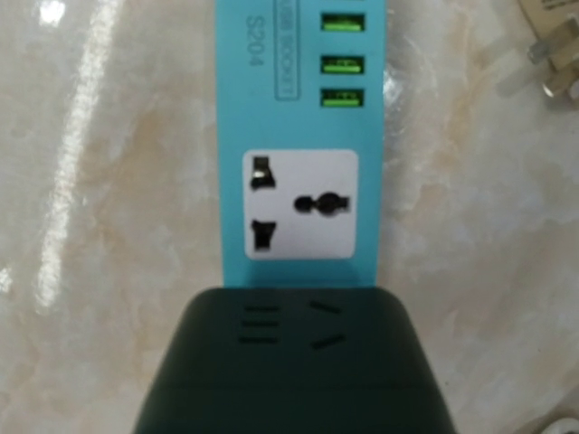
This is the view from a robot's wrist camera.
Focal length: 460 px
Q: Looking at this photo, what's the depth of the spot at pixel (144, 61) (cm)? Tell me briefly.
A: Relative to the camera, the spot at pixel (144, 61) sits at a depth of 15.2 cm.
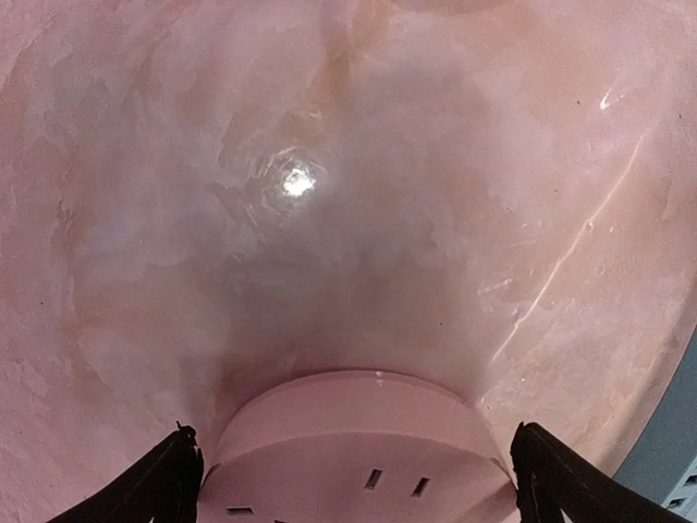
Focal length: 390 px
Q: Looking at this photo, what's the depth of the spot at pixel (196, 450) (cm)? Tell me briefly.
A: Relative to the camera, the spot at pixel (196, 450) sits at a depth of 9.6 cm.
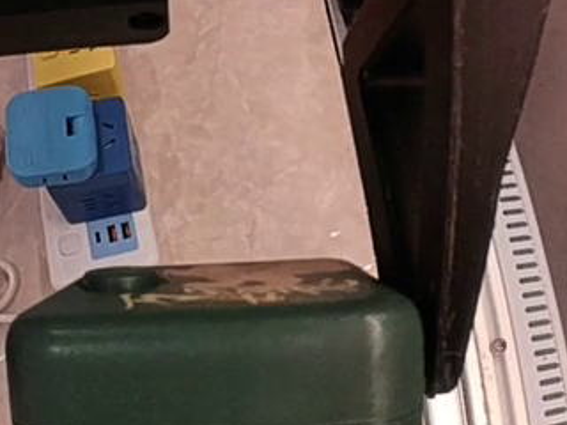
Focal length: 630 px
Q: Looking at this photo, what's the depth of the spot at pixel (2, 376) (cm)? Tell me briefly.
A: Relative to the camera, the spot at pixel (2, 376) sits at a depth of 40.9 cm.
